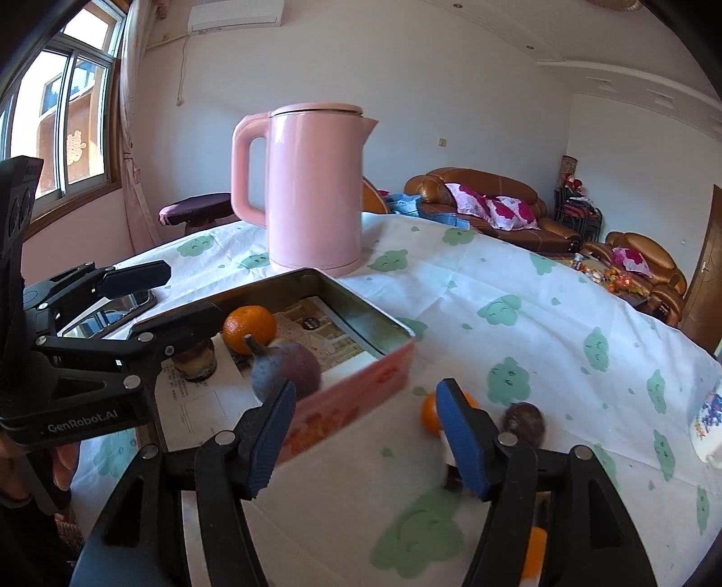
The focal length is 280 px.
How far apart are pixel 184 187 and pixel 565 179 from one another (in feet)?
15.19

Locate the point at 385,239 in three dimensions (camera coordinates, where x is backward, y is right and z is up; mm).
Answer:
(-425, 33, 111)

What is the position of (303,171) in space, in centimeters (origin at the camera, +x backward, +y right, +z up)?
(-29.7, -7.4, 16.7)

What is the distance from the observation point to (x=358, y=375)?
0.16 m

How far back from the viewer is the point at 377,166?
2355 mm

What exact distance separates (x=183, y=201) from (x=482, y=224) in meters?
2.36

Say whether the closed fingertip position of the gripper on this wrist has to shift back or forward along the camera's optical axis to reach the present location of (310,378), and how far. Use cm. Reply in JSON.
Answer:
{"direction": "forward", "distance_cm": 3.9}

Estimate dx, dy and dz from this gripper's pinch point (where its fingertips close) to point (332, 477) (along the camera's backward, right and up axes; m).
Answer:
(-0.018, -0.021, -0.065)

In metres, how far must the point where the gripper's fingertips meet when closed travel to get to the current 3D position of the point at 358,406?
0.06

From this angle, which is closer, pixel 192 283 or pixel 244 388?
pixel 244 388

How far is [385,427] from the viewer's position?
0.596ft

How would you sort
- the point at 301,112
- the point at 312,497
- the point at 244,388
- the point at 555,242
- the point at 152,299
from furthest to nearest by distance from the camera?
the point at 555,242 → the point at 152,299 → the point at 301,112 → the point at 244,388 → the point at 312,497

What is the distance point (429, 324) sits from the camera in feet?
0.94

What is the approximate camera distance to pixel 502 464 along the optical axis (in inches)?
2.60

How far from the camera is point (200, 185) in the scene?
185.5 cm

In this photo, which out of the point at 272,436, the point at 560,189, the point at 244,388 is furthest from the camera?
the point at 560,189

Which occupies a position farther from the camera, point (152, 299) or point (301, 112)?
point (152, 299)

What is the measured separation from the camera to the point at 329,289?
10.89 inches

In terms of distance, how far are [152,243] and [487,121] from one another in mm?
3594

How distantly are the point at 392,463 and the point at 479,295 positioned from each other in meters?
0.25

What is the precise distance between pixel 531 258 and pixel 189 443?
1.427ft

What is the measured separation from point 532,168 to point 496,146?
2.661 feet

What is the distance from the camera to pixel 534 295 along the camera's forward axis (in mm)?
316

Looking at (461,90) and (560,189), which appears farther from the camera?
(560,189)

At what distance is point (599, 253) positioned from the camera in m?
2.25

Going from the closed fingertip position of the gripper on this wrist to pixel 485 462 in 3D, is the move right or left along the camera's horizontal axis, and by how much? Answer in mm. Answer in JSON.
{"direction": "right", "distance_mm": 35}

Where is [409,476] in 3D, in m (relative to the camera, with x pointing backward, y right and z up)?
(-0.150, 0.029, -0.103)
